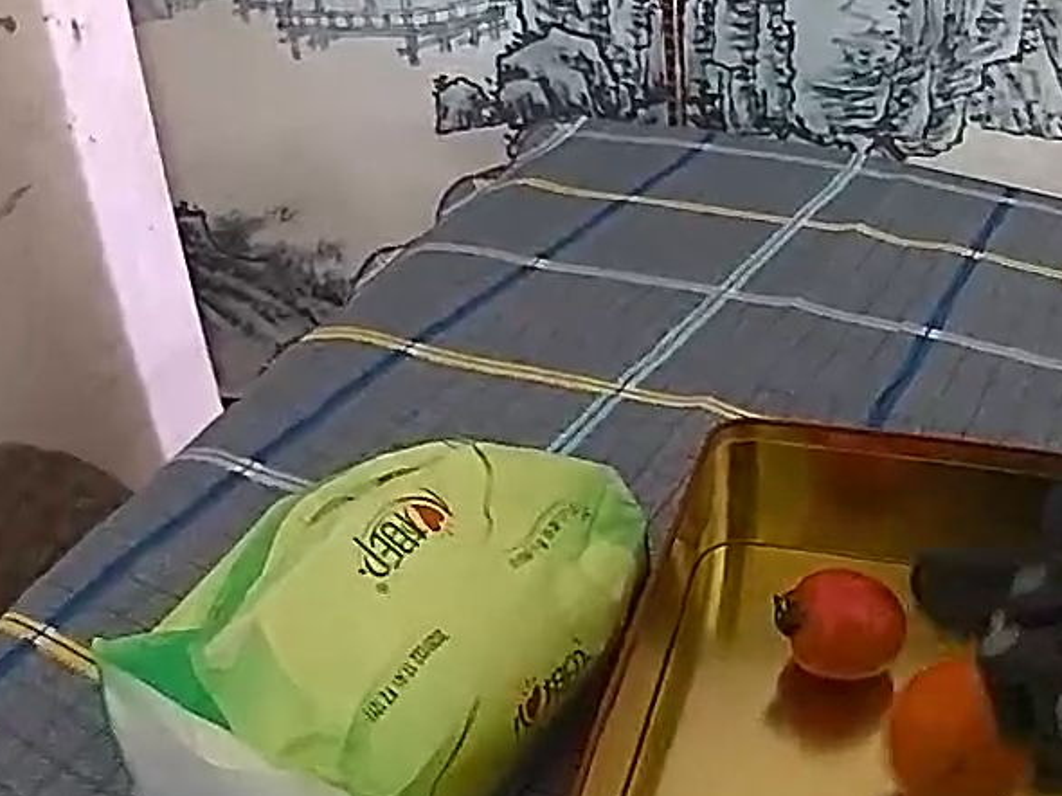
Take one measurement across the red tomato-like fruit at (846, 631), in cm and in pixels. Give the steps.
Real span: about 3.2 cm
Endpoints: (819, 572), (869, 678)
Span in pixels = sqrt((869 - 819)^2 + (678 - 572)^2) = 117 px
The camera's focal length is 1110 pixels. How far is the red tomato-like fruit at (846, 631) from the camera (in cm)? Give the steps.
Distance from the camera = focal length * real span / span in pixels = 1110 * 3.2 / 117 = 30.4 cm
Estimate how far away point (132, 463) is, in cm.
113.9
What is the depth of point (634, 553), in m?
0.31
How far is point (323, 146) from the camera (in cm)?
91.1
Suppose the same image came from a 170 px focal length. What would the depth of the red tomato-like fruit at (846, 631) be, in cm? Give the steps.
Distance from the camera = focal length * real span / span in pixels = 170 * 3.2 / 117 = 4.6 cm
